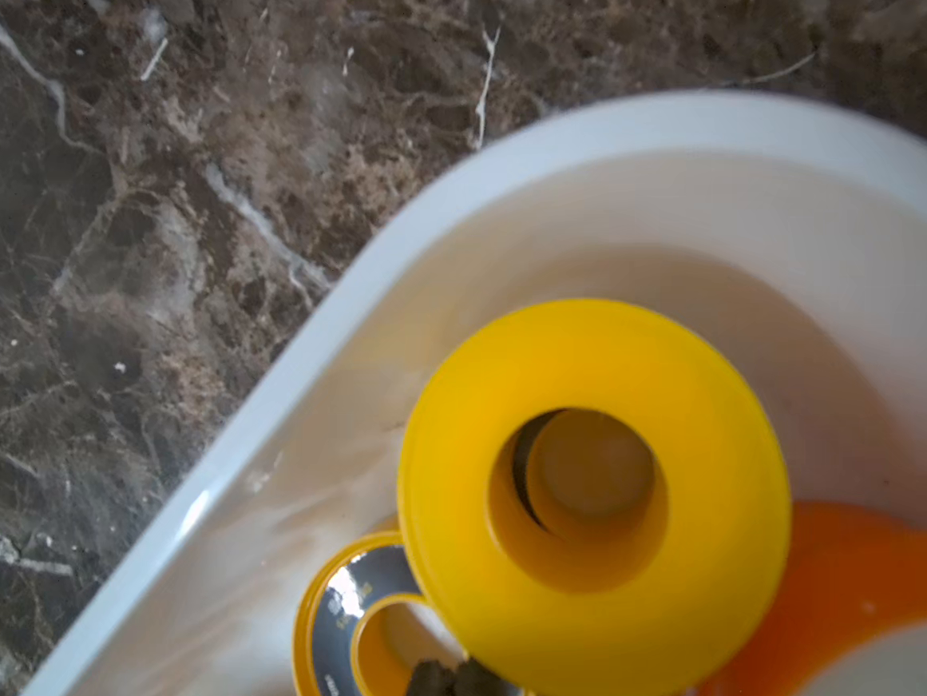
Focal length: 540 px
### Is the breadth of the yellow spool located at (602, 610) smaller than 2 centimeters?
No.

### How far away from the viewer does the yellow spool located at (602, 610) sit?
It's roughly 8.1 centimeters from the lens.

